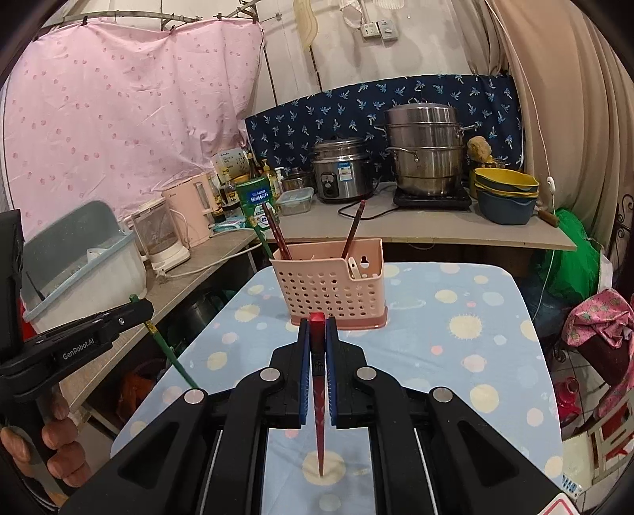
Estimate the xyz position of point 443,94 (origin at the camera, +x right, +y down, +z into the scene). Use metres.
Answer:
(0.564, -0.779, 0.802)

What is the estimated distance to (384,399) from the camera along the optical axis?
63 millimetres

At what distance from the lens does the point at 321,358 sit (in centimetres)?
11.3

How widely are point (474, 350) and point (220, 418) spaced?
1.282 feet

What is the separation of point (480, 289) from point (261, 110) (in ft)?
4.822

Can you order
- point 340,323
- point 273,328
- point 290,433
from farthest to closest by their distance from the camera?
point 273,328, point 340,323, point 290,433

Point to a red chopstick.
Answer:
(318,396)

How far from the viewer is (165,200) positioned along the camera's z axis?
2.302 ft

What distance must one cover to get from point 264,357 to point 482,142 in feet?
3.253

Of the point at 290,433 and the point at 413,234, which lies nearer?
the point at 290,433

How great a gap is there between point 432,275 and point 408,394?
508 mm

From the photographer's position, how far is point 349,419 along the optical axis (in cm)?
6.3

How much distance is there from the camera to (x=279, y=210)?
3.388 ft

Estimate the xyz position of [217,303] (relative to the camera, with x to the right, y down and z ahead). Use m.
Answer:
(-0.373, 0.136, 0.846)

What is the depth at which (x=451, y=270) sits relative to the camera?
52.1 centimetres

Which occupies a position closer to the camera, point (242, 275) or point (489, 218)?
point (489, 218)

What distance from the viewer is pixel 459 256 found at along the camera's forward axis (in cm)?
71.2

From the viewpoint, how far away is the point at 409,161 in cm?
73.2
